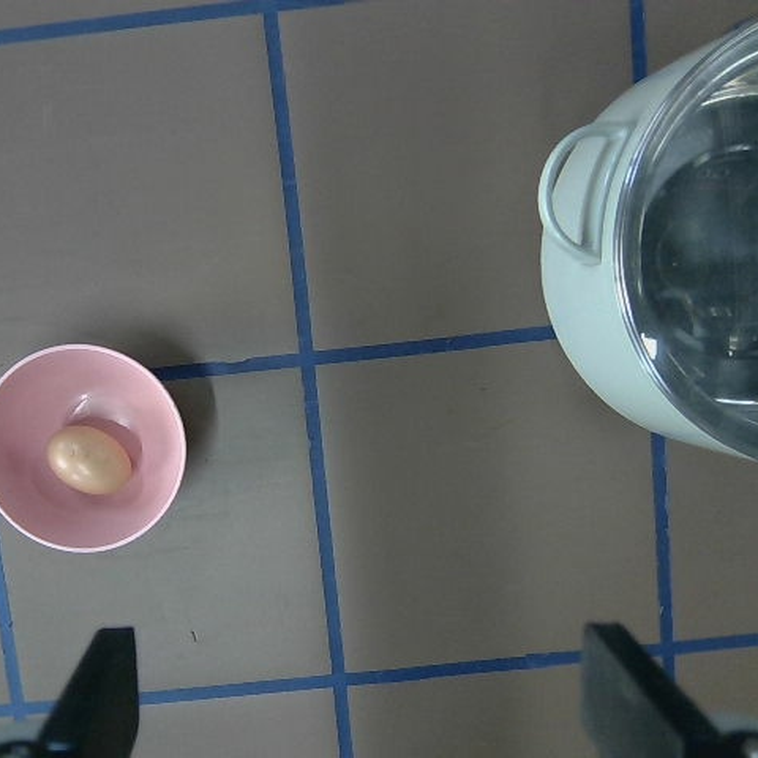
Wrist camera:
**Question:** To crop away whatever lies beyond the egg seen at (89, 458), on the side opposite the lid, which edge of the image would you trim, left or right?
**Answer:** left

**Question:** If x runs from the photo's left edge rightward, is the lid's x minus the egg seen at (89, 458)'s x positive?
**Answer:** yes

